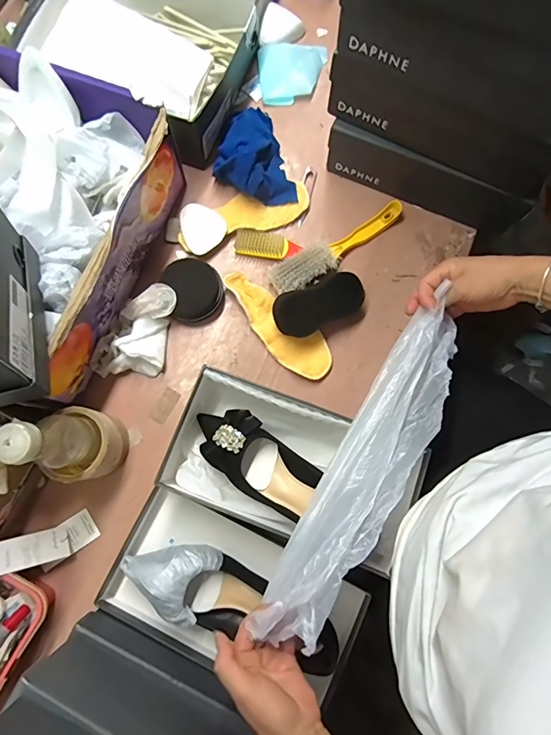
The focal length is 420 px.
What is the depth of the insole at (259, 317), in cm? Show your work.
Edges: (223, 280), (331, 366)
Real span parallel to the image plane ≈ 20.2 cm
Span in the image = √((331 − 223)² + (366 − 280)²) = 138 px
Distance = focal length × real span ÷ span in the image = 420 × 20.2 ÷ 138 = 61.5 cm
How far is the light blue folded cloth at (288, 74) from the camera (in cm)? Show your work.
Edges: (257, 61), (327, 61)
Real span parallel to the image plane ≈ 11.7 cm
Span in the image = 327 − 257 = 70 px
Distance = focal length × real span ÷ span in the image = 420 × 11.7 ÷ 70 = 70.2 cm
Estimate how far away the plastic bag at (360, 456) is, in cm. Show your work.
Edges: (449, 282), (254, 640)
Real span parallel to the image plane ≈ 44.9 cm
Span in the image = √((449 − 254)² + (640 − 282)²) = 408 px
Distance = focal length × real span ÷ span in the image = 420 × 44.9 ÷ 408 = 46.2 cm
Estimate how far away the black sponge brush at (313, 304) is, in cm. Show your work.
Edges: (275, 324), (362, 286)
Real span parallel to the image plane ≈ 13.7 cm
Span in the image = √((362 − 275)² + (324 − 286)²) = 95 px
Distance = focal length × real span ÷ span in the image = 420 × 13.7 ÷ 95 = 60.6 cm
